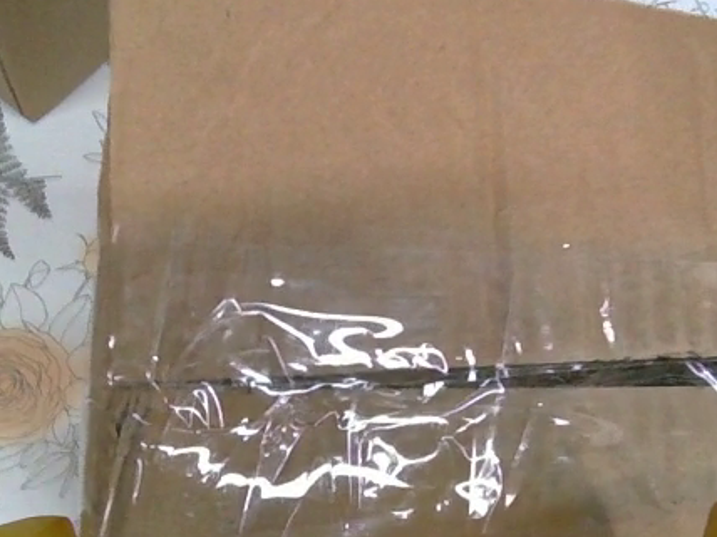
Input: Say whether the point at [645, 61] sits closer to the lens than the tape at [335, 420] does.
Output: No.
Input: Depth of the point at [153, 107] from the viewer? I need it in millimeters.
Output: The depth is 94 millimeters.
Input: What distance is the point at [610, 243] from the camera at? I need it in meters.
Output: 0.11 meters or so.
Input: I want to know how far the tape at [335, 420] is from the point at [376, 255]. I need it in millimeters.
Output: 26 millimeters or so.
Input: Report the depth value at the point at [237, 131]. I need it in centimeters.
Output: Approximately 10 centimeters.
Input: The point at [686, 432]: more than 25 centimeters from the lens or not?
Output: No.
